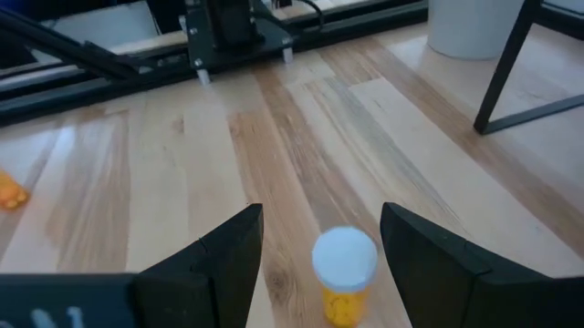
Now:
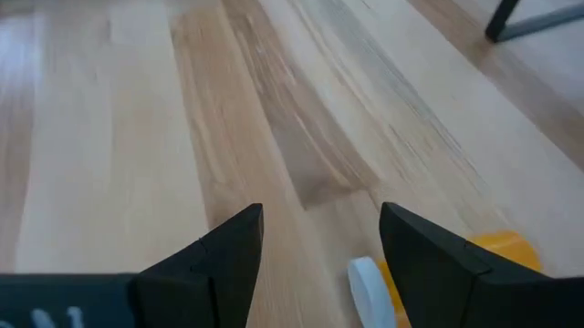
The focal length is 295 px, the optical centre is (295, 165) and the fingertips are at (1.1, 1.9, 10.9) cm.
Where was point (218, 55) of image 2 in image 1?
[266, 146]
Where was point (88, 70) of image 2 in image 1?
[169, 156]
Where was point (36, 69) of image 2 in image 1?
[131, 154]
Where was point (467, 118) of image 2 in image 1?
[462, 194]
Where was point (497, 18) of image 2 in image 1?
[481, 115]
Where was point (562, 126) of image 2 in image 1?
[537, 199]
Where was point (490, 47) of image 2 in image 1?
[478, 138]
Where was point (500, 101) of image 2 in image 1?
[487, 181]
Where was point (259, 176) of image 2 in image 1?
[302, 240]
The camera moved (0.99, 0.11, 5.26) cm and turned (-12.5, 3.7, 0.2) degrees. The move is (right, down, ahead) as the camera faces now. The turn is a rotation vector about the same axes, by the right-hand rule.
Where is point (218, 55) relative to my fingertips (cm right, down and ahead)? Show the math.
In image 1: (266, 146)
Lens distortion: small
With the camera's turn undone = (266, 146) rotated by (12.5, -3.7, -0.2) degrees = (245, 79)
Parallax in x = 245 - 218 = 27 px
Pixels from centre = 245 - 295 = -50 px
Depth = (focal length * move right - pixels from centre * move ahead) / parallax = (295 * 0.99 - (-50) * 5.26) / 27 = (292.05 - (-263)) / 27 = 555.05 / 27 = 20.6 cm
Right of the camera = (x - centre x) * depth / focal length = (218 - 295) * 20.6 / 295 = -5.4 cm
Down from the camera = (y - centre y) * depth / focal length = (55 - 165) * 20.6 / 295 = -7.7 cm
Offset = (right, down, depth) - fingertips = (-5.4, -7.7, 20.6) - (1.1, 1.9, 10.9) = (-6.5, -9.6, 9.7) cm
Between the fingers? no
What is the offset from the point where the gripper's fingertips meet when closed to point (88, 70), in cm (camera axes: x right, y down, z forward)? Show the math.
In image 1: (169, 156)
Lens distortion: small
With the camera's turn undone = (169, 156) rotated by (12.5, -3.7, -0.2) degrees = (141, 89)
Parallax in x = 141 - 88 = 53 px
Pixels from centre = 141 - 295 = -154 px
Depth = (focal length * move right - pixels from centre * move ahead) / parallax = (295 * 0.99 - (-154) * 5.26) / 53 = (292.05 - (-810.04)) / 53 = 1102.09 / 53 = 20.8 cm
Right of the camera = (x - centre x) * depth / focal length = (88 - 295) * 20.8 / 295 = -14.6 cm
Down from the camera = (y - centre y) * depth / focal length = (70 - 165) * 20.8 / 295 = -6.7 cm
Offset = (right, down, depth) - fingertips = (-14.6, -6.7, 20.8) - (1.1, 1.9, 10.9) = (-15.7, -8.6, 9.9) cm
Between the fingers? no
